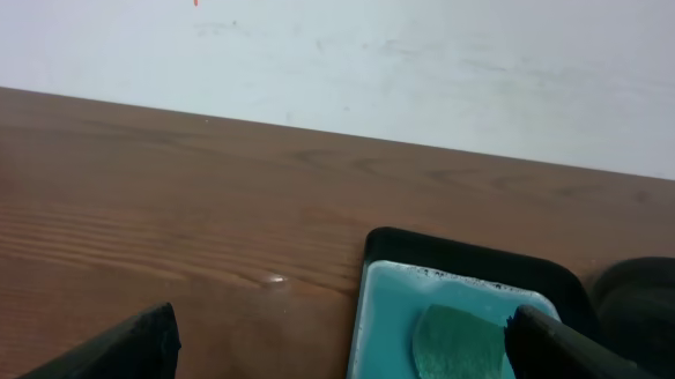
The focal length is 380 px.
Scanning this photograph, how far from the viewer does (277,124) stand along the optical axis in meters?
0.59

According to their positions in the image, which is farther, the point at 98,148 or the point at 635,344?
the point at 98,148

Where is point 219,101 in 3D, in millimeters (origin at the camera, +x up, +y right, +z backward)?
(134, -180, -573)

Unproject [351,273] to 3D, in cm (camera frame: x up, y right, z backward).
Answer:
(-7.6, 1.3, -34.0)

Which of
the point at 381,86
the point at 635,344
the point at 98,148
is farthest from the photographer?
the point at 381,86

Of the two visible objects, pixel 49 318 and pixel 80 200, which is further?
pixel 80 200

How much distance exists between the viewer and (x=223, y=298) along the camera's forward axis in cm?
29.5

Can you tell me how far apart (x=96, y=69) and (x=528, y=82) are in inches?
25.29

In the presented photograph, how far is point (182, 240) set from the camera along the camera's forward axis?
0.34 m

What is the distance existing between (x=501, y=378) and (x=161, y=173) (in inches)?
15.43

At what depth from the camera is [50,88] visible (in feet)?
1.88

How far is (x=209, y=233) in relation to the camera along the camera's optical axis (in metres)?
0.36

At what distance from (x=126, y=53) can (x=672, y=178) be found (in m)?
0.93

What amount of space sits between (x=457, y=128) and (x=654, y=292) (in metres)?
0.33

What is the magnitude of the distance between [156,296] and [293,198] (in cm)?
18.2

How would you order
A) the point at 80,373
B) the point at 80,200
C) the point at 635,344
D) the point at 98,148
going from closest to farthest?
1. the point at 80,373
2. the point at 635,344
3. the point at 80,200
4. the point at 98,148

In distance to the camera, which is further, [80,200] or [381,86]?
[381,86]

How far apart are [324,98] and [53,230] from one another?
0.37m

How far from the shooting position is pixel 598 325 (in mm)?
305

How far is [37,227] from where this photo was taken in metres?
0.33

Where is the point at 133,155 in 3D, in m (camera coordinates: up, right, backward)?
(0.042, -0.249, -0.460)

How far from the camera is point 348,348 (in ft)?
0.90

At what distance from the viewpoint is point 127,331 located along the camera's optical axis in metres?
0.07
